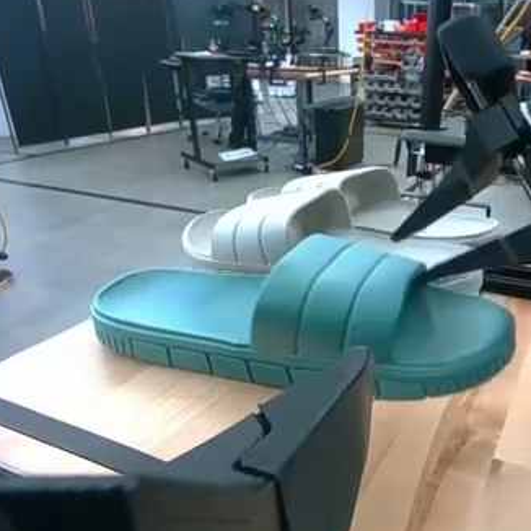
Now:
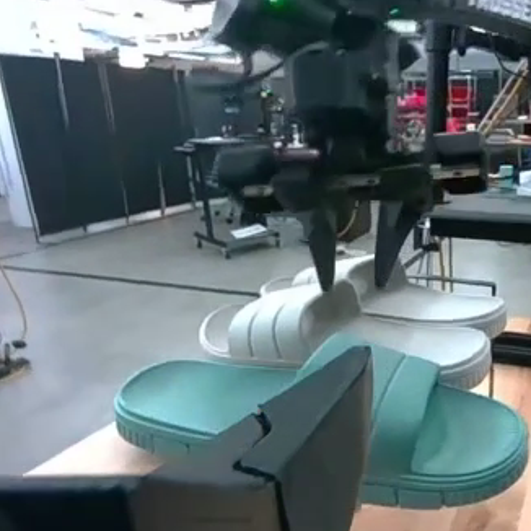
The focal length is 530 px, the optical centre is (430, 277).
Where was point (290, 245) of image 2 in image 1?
[280, 170]
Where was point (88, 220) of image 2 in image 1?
[70, 133]
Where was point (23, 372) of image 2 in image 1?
[6, 283]
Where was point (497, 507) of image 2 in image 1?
[478, 425]
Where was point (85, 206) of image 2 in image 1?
[66, 117]
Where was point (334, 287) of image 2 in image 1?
[324, 195]
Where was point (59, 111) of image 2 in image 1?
[35, 11]
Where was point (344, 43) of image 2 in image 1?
moved
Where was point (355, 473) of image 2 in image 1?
on the gripper
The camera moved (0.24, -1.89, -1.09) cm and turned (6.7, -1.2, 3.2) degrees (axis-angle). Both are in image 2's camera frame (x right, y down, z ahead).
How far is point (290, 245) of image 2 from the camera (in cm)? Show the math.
Same point in image 1: (280, 170)
Lens distortion: small
Corrected for the turn = (280, 170) rotated by (-6.7, 1.2, -3.2) degrees = (290, 242)
Disparity in y = 242 − 245 = -3 px, too small to triangulate
Estimated depth ≈ 413.7 cm
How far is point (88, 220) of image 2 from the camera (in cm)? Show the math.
Same point in image 1: (70, 133)
Lens distortion: too large to triangulate
Estimated depth ≈ 414.5 cm
